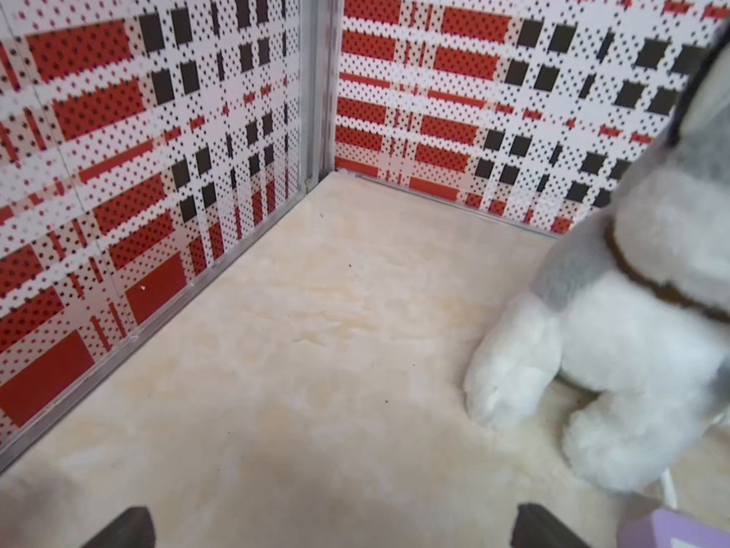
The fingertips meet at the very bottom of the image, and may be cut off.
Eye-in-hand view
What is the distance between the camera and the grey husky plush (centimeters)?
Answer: 15.0 centimetres, roughly.
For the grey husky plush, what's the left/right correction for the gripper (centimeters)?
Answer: Roughly 15.0 centimetres to the right.
